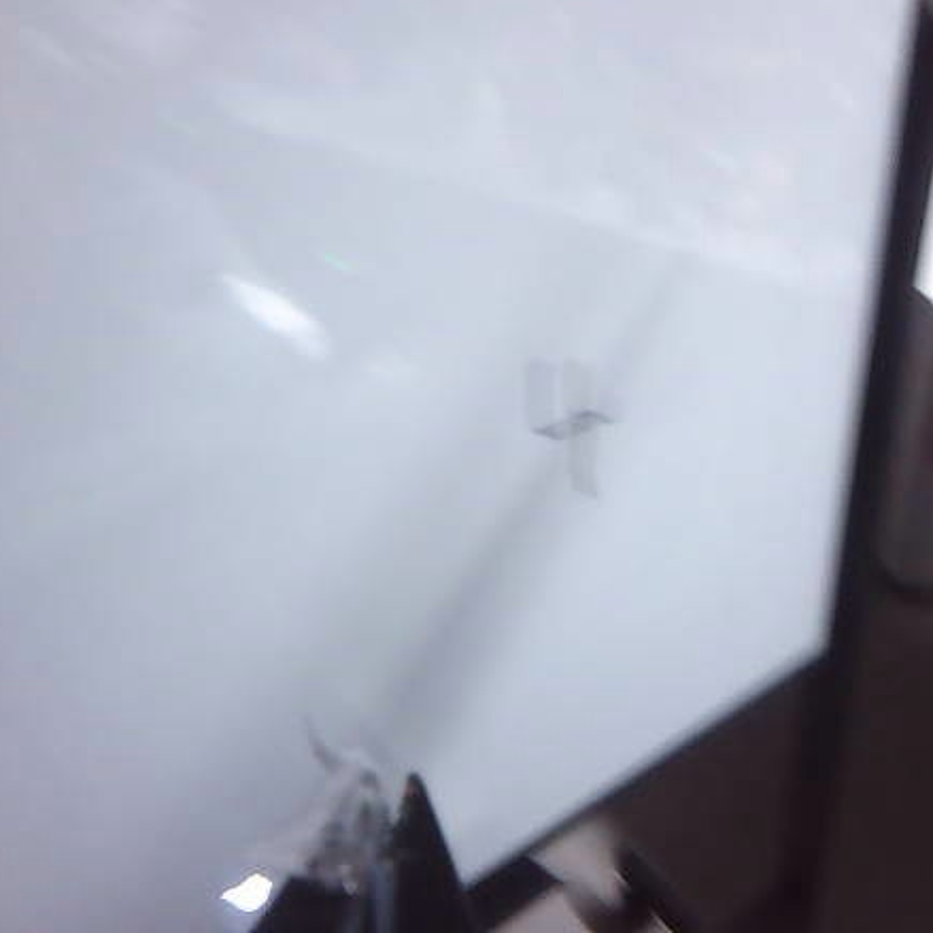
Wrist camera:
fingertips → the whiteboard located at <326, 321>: 0.330 m
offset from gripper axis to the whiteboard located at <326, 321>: left by 0.059 m, then down by 0.081 m
